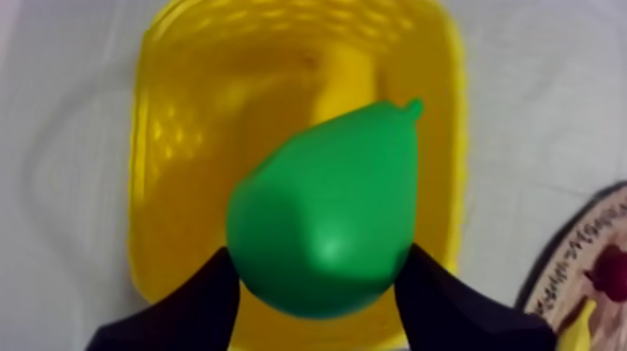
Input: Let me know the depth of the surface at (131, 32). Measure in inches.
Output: around 12.5 in
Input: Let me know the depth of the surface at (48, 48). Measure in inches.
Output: around 12.9 in
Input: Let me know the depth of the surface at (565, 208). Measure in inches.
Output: around 11.2 in
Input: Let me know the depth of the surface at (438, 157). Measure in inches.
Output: around 7.8 in
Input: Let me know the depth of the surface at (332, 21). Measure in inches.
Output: around 10.1 in
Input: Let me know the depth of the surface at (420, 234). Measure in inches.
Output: around 8.3 in
